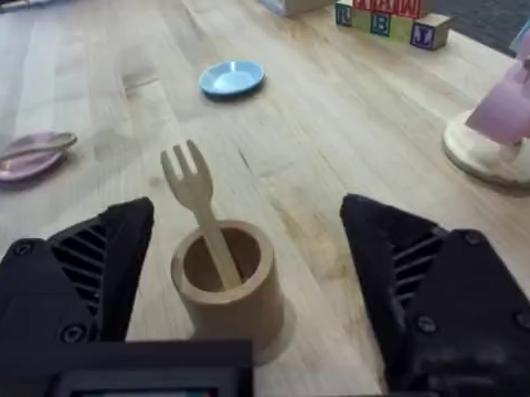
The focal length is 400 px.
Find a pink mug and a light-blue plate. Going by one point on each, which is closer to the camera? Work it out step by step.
Pink mug: pixel (518, 97), depth ~ 25.3 cm
Light-blue plate: pixel (232, 77), depth ~ 48.6 cm
Depths: 25.3 < 48.6
Closer to the camera: pink mug
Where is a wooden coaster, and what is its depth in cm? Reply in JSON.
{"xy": [509, 161], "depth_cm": 30.6}
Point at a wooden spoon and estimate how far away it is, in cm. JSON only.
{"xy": [24, 152], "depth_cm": 41.2}
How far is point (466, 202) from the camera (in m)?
0.295
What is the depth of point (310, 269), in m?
0.273
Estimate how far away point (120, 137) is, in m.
0.433
